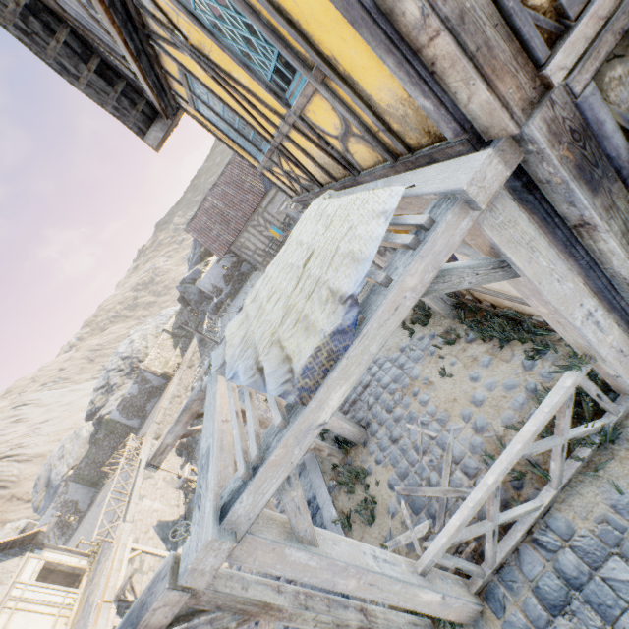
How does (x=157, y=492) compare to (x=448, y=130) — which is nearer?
(x=448, y=130)

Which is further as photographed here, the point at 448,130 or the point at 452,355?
the point at 452,355

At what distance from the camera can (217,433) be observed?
9.42 feet

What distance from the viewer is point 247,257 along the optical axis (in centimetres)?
2141

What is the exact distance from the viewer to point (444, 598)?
2906mm

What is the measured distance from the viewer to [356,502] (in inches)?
189

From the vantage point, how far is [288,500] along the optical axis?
2.19 metres

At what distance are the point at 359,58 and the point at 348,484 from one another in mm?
5638

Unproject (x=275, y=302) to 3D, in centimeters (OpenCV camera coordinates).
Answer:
(-40, -13, 324)

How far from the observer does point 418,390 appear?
17.3 ft

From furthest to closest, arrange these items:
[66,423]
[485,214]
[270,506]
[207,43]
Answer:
[66,423]
[207,43]
[270,506]
[485,214]

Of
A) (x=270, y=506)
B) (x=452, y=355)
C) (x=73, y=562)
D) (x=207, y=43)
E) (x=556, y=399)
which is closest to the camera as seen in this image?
(x=270, y=506)

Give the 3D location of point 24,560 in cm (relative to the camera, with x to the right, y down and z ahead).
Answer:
(-1418, 1202, 1536)

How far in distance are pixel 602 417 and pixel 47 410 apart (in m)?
102

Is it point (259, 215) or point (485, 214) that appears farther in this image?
point (259, 215)

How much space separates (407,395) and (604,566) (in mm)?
2987

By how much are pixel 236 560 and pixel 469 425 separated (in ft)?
11.0

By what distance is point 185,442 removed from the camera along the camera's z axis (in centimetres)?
2509

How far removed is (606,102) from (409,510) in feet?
15.1

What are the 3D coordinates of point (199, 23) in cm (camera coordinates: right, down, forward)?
(-100, -251, 271)

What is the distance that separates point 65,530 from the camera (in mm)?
30156

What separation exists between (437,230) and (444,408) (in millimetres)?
3617

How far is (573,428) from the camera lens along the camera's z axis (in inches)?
118
